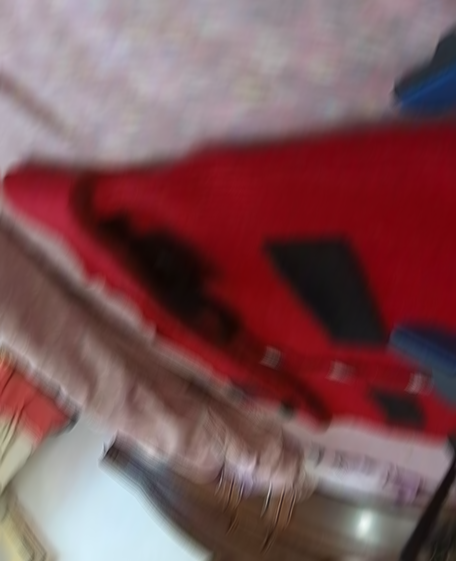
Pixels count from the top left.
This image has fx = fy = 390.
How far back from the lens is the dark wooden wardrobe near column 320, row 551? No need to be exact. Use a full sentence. The dark wooden wardrobe near column 320, row 551 sits 52 in from the camera.
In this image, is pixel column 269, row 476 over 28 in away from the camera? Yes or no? yes
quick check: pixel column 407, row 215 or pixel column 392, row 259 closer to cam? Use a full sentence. Of pixel column 407, row 215 and pixel column 392, row 259, the one in front from the camera's view is pixel column 407, row 215.
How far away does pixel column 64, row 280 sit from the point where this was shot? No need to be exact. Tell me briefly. Pixel column 64, row 280 is at a depth of 24 in.
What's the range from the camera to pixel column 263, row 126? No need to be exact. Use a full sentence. From the viewpoint of this photo, pixel column 263, row 126 is 6 in away.
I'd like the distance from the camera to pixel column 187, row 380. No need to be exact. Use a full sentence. In camera coordinates, pixel column 187, row 380 has a depth of 30 in.
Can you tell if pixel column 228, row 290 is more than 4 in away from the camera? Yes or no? yes
